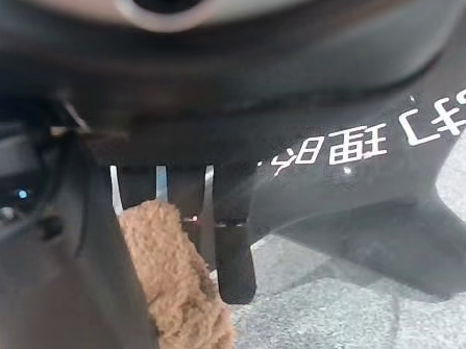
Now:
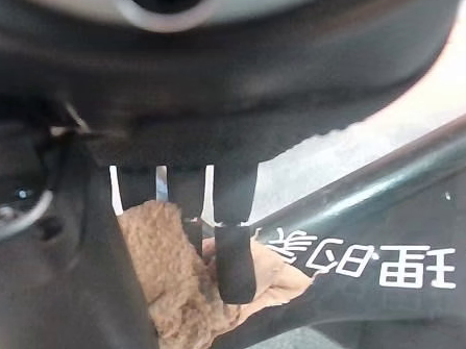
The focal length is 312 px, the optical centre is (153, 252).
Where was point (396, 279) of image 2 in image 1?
[342, 157]
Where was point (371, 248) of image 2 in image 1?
[322, 138]
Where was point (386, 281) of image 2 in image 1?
[334, 161]
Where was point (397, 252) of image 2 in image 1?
[342, 136]
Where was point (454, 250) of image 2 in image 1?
[384, 124]
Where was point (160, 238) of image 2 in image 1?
moved
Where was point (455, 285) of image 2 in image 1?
[386, 151]
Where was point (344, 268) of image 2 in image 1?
[302, 158]
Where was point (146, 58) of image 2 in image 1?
on the gripper
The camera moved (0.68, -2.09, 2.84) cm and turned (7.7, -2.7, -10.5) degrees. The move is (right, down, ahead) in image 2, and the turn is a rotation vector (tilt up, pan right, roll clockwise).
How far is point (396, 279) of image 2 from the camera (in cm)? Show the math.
Match in image 1: (342, 157)
Lens distortion: small
With the camera's turn undone = (342, 157) rotated by (-7.7, 2.7, 10.5) degrees = (368, 236)
Shift in y = 236 - 279 = -43 px
Pixels from centre = 236 - 252 = -16 px
Depth = (focal length × move down - pixels from centre × move ahead) / shift = (312 × (-2.09) - (-16) × 2.84) / (-43) = (-652.08 - (-45.44)) / (-43) = -606.64 / (-43) = 14.1 cm
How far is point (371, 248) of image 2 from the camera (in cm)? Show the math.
Match in image 1: (322, 138)
Lens distortion: small
With the camera's turn undone = (322, 138) rotated by (-7.7, 2.7, 10.5) degrees = (350, 214)
Shift in y = 214 - 248 = -34 px
Pixels from centre = 214 - 252 = -38 px
Depth = (focal length × move down - pixels from centre × move ahead) / shift = (312 × (-2.09) - (-38) × 2.84) / (-34) = (-652.08 - (-107.92)) / (-34) = -544.16 / (-34) = 16.0 cm
